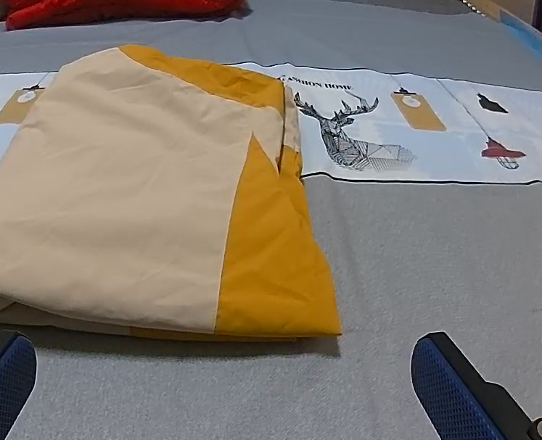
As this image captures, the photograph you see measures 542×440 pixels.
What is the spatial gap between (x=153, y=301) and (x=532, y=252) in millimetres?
395

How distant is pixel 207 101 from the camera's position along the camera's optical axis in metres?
0.47

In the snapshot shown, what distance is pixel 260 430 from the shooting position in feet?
0.92

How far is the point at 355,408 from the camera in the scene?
0.30 m

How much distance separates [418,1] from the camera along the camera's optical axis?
1.25 m

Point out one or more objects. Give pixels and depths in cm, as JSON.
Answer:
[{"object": "bed", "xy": [510, 304], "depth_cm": 37.7}]

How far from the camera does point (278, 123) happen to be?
47.3cm

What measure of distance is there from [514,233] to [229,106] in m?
0.35

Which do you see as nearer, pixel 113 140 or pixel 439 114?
pixel 113 140

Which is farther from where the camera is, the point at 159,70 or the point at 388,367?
the point at 159,70

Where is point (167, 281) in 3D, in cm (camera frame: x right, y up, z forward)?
(-7.1, -4.3, 30.3)

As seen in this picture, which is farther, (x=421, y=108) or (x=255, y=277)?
(x=421, y=108)

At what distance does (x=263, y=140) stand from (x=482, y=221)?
26.1cm

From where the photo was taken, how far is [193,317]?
0.968 feet

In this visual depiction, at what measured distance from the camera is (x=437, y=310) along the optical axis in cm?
36.9

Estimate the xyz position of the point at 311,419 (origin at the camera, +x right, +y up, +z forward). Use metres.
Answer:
(0.031, -0.138, 0.288)

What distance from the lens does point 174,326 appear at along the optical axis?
0.963ft

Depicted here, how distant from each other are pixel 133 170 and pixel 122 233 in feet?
0.26
